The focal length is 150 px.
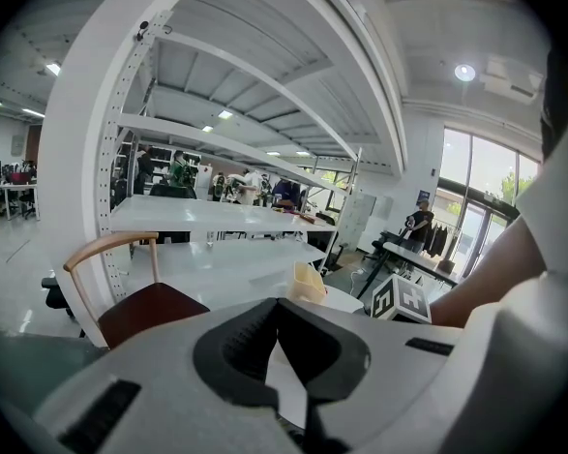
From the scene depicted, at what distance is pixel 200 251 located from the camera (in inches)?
44.81

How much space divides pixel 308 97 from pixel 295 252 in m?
2.45

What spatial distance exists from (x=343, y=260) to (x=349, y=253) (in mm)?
878

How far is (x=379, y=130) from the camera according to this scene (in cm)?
183.6

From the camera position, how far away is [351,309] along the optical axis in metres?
0.47

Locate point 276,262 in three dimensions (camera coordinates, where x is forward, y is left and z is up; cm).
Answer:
(130.9, 6.9, -32.9)

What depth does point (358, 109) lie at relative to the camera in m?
1.93

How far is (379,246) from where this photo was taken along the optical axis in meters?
2.89

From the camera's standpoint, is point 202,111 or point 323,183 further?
point 202,111

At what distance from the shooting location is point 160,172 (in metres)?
3.84

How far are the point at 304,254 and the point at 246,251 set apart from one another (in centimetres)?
66.8

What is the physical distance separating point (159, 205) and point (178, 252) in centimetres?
45.6

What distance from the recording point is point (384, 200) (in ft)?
12.49

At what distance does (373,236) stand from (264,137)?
181.44 inches

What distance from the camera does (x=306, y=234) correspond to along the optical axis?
7.721ft

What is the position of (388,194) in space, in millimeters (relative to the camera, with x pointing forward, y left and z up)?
(3817, -3115, 974)

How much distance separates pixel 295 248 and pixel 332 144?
1.23m

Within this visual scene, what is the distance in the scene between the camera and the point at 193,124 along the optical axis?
3.55m

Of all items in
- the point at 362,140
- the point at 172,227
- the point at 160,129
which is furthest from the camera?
the point at 362,140

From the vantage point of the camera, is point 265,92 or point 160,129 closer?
point 160,129

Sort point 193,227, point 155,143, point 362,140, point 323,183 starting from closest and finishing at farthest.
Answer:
point 193,227, point 155,143, point 323,183, point 362,140

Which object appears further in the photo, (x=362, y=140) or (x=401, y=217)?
(x=401, y=217)

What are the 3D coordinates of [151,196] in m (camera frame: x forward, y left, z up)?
(0.839, 0.988, 0.229)
